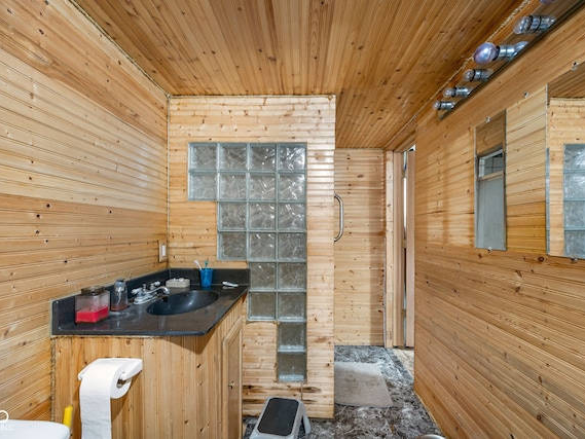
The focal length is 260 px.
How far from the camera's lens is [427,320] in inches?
81.5

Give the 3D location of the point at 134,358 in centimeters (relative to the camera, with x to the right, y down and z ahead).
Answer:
(-69, 60, 115)

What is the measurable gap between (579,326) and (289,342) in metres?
1.70

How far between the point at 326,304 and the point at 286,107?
5.29 ft

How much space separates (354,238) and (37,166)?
3.01 meters

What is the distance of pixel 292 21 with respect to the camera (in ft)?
4.42

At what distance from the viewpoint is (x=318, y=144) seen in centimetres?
210

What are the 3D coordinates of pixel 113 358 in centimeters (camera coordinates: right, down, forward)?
(-77, 60, 114)

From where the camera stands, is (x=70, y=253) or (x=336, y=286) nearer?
(x=70, y=253)

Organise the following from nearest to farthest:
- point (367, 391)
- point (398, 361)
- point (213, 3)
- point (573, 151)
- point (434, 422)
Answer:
1. point (573, 151)
2. point (213, 3)
3. point (434, 422)
4. point (367, 391)
5. point (398, 361)

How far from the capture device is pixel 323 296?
6.85ft

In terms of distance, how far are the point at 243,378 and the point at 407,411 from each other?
136cm

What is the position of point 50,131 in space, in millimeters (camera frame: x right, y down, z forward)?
(-1056, -387, 1161)

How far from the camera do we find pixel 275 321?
2097 mm

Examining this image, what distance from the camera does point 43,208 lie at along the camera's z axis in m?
1.12

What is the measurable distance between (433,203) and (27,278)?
239 cm

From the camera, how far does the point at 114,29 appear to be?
143 centimetres

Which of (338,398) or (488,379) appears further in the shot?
(338,398)

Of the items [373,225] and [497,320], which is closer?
[497,320]

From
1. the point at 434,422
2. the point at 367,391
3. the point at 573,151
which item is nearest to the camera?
the point at 573,151

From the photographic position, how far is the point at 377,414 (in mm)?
2090

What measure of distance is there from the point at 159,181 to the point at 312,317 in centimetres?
160

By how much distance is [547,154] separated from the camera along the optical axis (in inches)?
40.5
